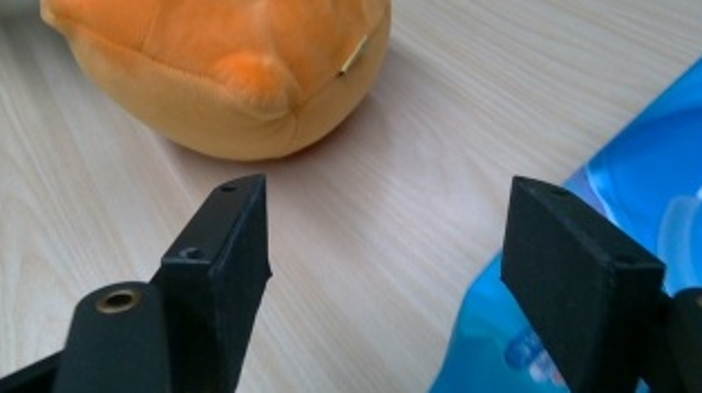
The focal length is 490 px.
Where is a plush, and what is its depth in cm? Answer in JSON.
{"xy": [235, 30], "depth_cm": 17.7}
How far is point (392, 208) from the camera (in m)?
0.215
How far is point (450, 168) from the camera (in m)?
0.228
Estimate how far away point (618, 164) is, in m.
0.153
